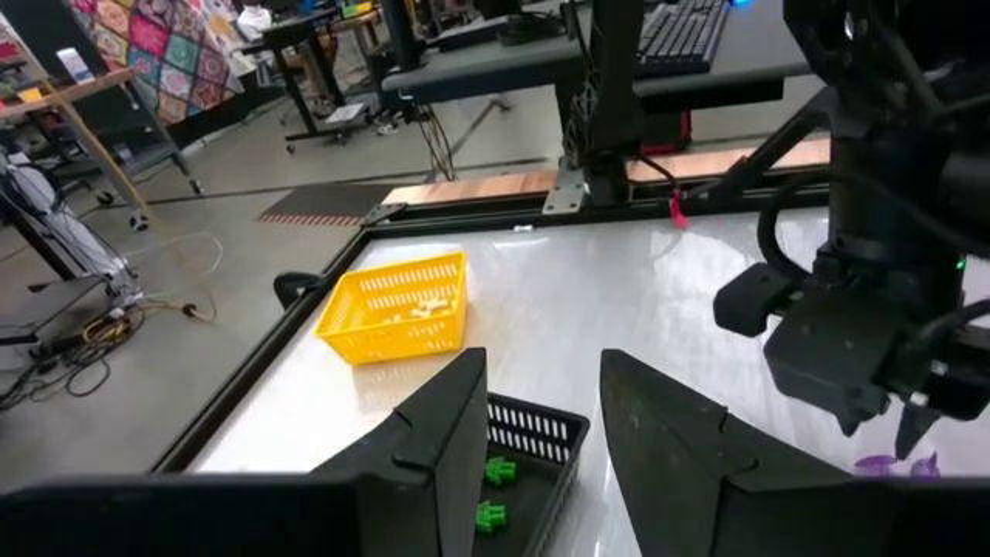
- remaining TCP advance to the black basket located at [537, 433] (centimetres): 21.8
- the black basket located at [537, 433] up/down offset (gripper frame) (centimetres): down by 17.9
